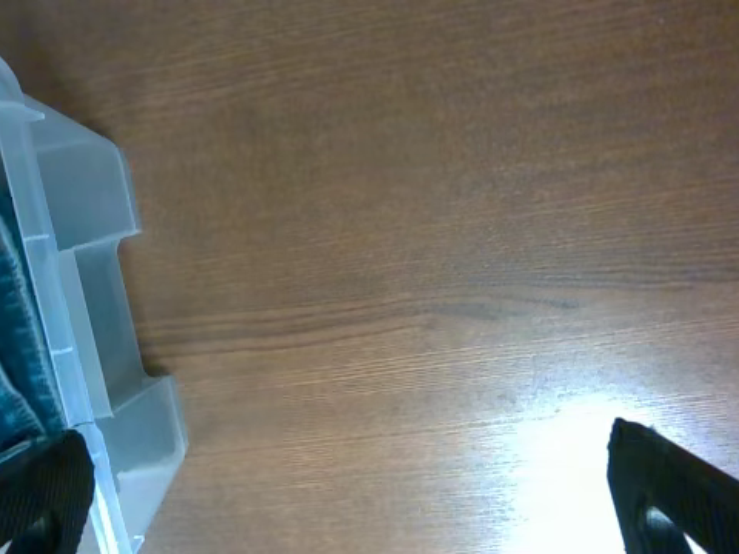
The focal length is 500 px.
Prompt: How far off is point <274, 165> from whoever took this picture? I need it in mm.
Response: 333 millimeters

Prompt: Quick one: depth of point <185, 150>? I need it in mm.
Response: 331 millimeters

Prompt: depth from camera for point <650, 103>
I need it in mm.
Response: 334 millimeters

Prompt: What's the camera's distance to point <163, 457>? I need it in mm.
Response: 323 millimeters

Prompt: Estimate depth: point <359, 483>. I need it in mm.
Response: 359 millimeters

